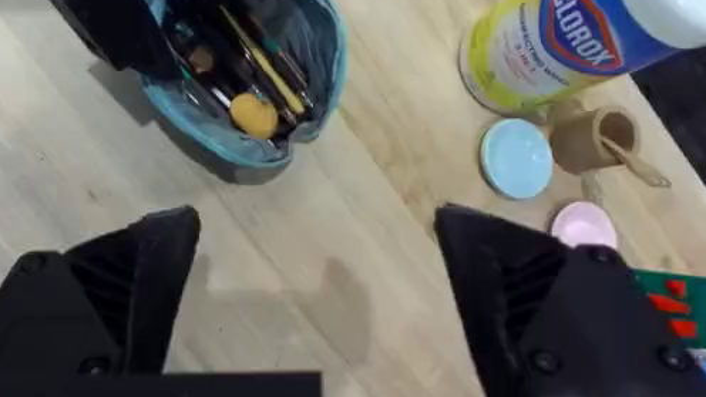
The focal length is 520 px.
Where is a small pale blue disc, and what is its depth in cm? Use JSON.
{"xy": [517, 160], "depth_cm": 51.2}
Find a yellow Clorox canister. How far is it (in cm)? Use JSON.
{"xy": [564, 27], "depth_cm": 38.8}
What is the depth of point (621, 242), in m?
0.55
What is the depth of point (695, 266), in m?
0.58
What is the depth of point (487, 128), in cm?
52.1
